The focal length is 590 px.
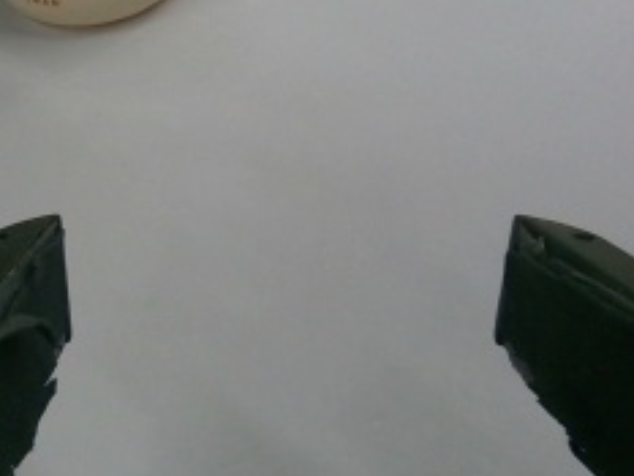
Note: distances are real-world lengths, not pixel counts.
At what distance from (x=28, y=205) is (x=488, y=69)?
201 mm

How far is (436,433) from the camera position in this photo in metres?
0.17

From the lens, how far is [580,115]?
0.829 feet

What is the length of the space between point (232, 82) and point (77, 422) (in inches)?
6.17

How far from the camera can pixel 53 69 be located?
0.26 meters

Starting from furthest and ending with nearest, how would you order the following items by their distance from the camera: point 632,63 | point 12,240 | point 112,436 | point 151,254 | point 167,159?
1. point 632,63
2. point 167,159
3. point 151,254
4. point 112,436
5. point 12,240

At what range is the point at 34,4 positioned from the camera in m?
0.26

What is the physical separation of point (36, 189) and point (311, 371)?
12.8cm

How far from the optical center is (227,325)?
0.19 metres

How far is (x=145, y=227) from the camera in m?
0.21

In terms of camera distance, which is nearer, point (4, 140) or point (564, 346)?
point (564, 346)

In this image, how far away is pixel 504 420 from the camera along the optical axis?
0.580ft

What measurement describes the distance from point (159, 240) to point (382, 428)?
97 millimetres

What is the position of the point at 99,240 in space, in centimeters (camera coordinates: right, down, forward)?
(-7.8, 0.1, 20.4)

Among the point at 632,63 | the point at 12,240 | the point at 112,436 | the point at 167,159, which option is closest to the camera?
the point at 12,240

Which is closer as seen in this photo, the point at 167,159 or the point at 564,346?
the point at 564,346

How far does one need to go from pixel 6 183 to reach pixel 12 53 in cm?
8.7

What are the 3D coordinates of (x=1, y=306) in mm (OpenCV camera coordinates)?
(-41, 9, 71)

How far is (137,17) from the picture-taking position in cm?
28.4

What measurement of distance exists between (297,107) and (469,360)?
12.3cm

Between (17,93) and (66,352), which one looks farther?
(17,93)

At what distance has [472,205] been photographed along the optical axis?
0.22 metres

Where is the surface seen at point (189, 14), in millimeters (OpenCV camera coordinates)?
(-64, -111, 286)
